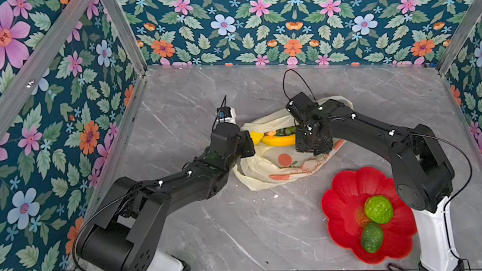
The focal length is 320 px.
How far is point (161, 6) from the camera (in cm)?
105.2
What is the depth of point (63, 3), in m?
0.838
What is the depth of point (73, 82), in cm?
88.3
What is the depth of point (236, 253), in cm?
81.8
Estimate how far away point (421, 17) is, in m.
1.093
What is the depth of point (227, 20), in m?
1.106
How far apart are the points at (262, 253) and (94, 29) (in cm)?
82.9
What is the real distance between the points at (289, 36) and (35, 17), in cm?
74.7
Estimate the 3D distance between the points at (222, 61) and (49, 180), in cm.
67.1
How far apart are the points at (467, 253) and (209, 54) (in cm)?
103.0
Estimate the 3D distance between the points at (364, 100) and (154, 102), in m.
0.750
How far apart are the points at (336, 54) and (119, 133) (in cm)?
84.3
